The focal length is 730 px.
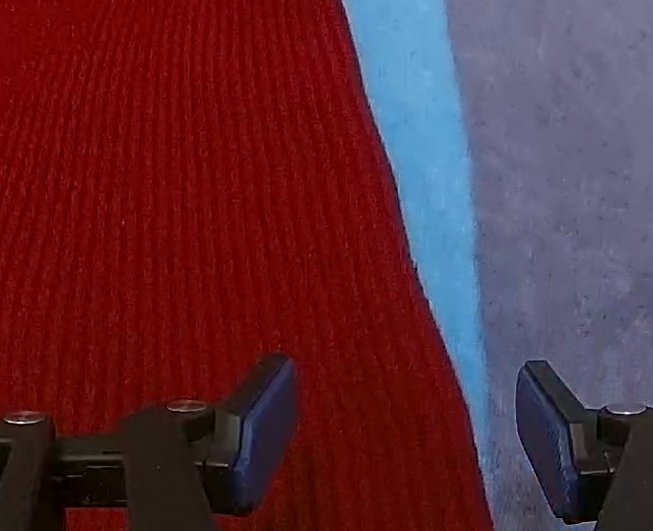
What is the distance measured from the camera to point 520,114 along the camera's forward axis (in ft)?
0.860

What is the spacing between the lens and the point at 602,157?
0.246 metres

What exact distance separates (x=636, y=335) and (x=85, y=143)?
0.200 m

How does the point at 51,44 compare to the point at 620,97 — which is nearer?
the point at 620,97

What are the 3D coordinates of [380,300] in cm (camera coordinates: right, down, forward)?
(1.5, 1.0, 20.8)

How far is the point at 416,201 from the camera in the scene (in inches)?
9.50

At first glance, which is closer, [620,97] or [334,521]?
[334,521]

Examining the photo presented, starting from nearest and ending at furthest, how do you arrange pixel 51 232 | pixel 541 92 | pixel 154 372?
pixel 154 372 → pixel 51 232 → pixel 541 92

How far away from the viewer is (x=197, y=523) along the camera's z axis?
0.071 metres

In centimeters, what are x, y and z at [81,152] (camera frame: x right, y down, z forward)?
(-9.0, -4.0, 25.8)

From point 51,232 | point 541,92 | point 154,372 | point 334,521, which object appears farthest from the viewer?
point 541,92

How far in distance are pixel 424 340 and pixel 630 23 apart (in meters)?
0.189

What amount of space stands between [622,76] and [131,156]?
192 mm

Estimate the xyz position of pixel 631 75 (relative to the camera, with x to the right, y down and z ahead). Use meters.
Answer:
(0.122, -0.076, 0.272)

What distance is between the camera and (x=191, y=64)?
27.8cm

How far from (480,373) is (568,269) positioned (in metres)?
0.046

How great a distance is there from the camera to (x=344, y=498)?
175mm

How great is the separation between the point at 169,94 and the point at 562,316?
163mm

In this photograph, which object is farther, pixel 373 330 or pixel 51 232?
pixel 51 232

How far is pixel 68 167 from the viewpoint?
253mm

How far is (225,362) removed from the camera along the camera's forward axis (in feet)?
0.660

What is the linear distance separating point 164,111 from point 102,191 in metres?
0.041

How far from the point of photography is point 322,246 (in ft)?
0.724
